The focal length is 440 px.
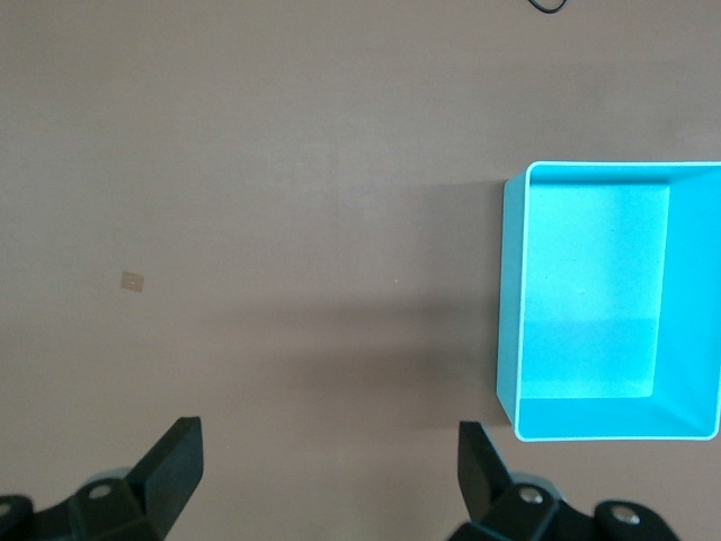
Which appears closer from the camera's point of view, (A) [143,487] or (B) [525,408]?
(A) [143,487]

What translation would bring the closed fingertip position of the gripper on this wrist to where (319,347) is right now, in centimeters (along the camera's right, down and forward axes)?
(-4.9, 4.3, 42.8)

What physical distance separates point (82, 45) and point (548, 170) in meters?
0.594

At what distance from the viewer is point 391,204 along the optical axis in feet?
1.874

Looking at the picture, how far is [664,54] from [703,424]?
1.517ft

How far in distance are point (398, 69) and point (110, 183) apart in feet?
1.311

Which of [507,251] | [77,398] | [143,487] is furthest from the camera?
[77,398]

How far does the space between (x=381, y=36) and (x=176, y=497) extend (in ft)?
1.837

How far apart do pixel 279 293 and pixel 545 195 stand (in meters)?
0.374

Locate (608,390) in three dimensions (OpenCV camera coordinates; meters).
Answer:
(0.340, 0.164, 0.599)

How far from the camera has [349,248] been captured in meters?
0.577

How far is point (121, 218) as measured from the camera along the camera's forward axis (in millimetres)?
570

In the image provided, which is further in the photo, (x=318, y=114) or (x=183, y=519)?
(x=183, y=519)

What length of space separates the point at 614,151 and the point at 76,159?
70.1cm

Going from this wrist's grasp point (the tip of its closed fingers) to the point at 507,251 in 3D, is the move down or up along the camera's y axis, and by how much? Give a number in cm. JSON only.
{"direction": "up", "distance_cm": 8.5}

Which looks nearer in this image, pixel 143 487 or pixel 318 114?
pixel 143 487

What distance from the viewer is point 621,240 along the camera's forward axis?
0.578 meters

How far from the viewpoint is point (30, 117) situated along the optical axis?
55.3 centimetres

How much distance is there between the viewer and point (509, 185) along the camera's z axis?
0.540 m

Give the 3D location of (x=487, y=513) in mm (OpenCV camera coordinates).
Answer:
(29, 57, 102)

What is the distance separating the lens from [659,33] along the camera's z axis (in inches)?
21.60

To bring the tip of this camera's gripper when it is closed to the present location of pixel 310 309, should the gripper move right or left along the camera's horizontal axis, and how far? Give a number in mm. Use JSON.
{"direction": "left", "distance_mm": 60}

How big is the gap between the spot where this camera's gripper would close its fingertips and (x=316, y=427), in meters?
0.472

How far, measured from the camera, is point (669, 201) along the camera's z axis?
1.873 feet

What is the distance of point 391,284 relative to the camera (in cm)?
58.3

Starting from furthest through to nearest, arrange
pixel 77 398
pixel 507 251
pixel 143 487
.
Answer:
pixel 77 398 → pixel 507 251 → pixel 143 487

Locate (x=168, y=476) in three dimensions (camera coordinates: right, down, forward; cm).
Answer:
(-5.5, 5.8, 12.3)
